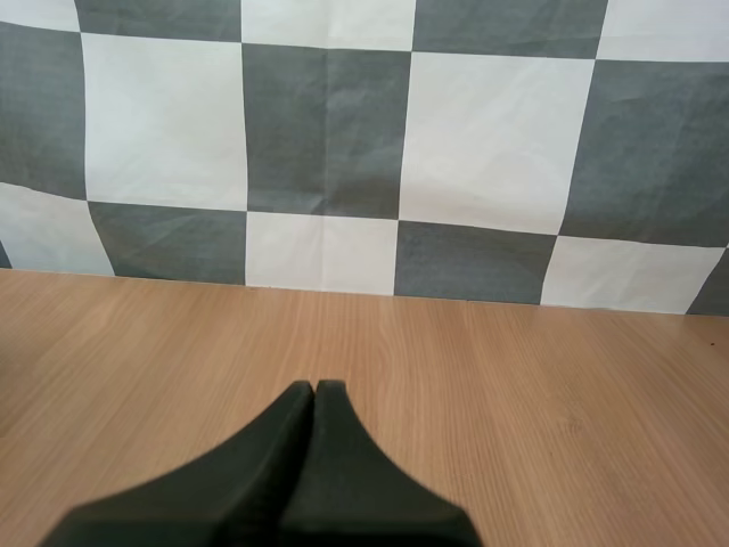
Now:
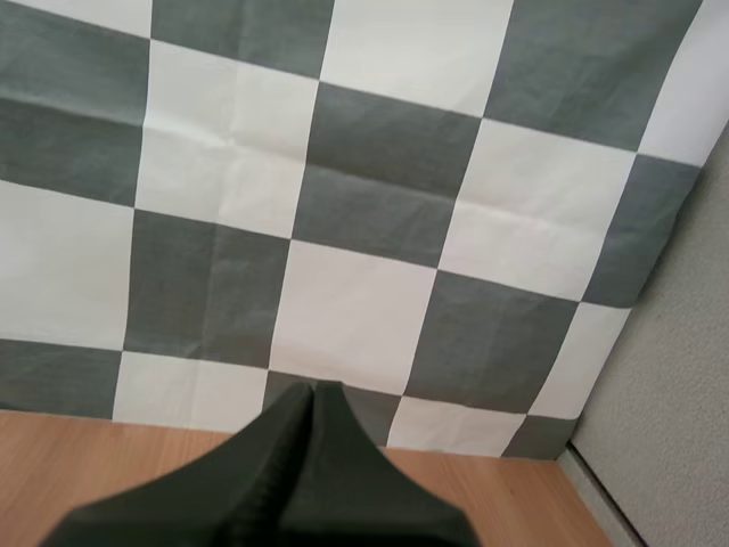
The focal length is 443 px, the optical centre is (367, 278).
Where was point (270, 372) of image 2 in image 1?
[400, 222]
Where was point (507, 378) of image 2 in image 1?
[697, 199]
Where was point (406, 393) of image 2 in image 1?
[562, 232]
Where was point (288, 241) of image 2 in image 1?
[409, 54]
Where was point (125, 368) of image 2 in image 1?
[252, 230]
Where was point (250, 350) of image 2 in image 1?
[376, 197]
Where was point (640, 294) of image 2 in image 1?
out of view
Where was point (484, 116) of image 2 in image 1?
out of view
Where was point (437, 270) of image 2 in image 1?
[596, 60]
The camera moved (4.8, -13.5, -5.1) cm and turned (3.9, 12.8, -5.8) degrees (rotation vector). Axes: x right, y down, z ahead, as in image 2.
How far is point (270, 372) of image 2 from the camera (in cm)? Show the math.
Same point in image 1: (400, 222)
Lens distortion: small
Without the rotation = (400, 222) rotated by (-3.9, -12.8, 5.8) degrees = (305, 251)
Disparity in y = 251 - 372 = -121 px
Pixels from centre = 251 - 278 = -27 px
Depth = (focal length × move down - pixels from centre × move ahead) / disparity = (443 × (-13.5) - (-27) × (-5.1)) / (-121) = (-5980.5 - 137.7) / (-121) = -6118.2 / (-121) = 50.6 cm
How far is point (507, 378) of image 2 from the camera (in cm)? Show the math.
Same point in image 1: (697, 199)
Lens distortion: small
Without the rotation = (697, 199) rotated by (-3.9, -12.8, 5.8) degrees = (565, 262)
Disparity in y = 262 - 378 = -116 px
Pixels from centre = 262 - 278 = -16 px
Depth = (focal length × move down - pixels from centre × move ahead) / disparity = (443 × (-13.5) - (-16) × (-5.1)) / (-116) = (-5980.5 - 81.6) / (-116) = -6062.1 / (-116) = 52.3 cm
